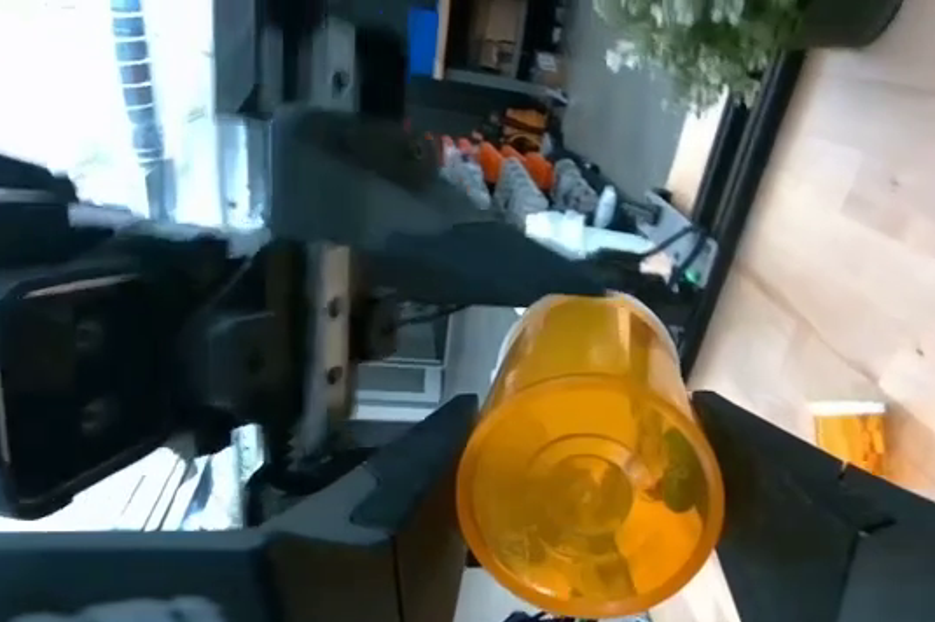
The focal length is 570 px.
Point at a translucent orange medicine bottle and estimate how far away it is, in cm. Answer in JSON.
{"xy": [589, 491], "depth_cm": 8.4}
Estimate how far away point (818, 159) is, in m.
0.46
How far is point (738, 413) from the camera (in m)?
0.09
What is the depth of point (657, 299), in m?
0.60
